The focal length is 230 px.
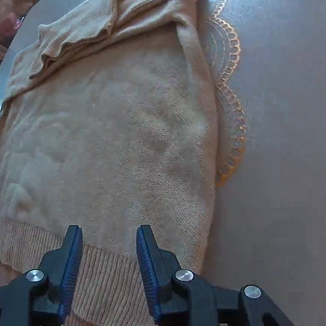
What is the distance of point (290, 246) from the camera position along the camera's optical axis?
0.134 meters

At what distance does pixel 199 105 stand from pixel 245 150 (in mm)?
52

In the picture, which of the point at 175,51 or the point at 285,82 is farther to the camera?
the point at 175,51

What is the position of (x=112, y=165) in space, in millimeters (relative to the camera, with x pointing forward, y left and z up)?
(213, 48, -2)

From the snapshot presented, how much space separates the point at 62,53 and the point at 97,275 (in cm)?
30.5

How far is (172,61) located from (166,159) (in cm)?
10.0

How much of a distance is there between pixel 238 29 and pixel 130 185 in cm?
17.9

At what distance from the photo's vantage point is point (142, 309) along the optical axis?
0.152 metres

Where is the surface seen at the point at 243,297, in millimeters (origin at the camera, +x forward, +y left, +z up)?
(72, -33, -48)

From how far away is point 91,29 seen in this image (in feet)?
0.859

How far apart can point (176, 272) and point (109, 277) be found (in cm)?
11.6

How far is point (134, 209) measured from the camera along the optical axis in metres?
0.187

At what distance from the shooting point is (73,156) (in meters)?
0.243

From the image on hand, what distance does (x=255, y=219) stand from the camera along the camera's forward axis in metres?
0.153

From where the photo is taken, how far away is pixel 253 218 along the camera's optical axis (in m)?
0.154

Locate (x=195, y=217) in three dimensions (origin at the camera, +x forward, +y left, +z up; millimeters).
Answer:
(161, -24, -38)

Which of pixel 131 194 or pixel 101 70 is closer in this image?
pixel 131 194

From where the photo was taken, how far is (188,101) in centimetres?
19.4

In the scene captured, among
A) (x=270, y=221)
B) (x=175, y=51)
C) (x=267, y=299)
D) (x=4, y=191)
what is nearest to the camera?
(x=267, y=299)

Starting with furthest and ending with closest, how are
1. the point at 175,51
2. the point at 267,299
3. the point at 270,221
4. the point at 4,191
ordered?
1. the point at 4,191
2. the point at 175,51
3. the point at 270,221
4. the point at 267,299

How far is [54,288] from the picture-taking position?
0.219ft

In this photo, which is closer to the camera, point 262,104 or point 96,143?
point 262,104

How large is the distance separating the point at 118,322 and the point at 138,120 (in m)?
0.180
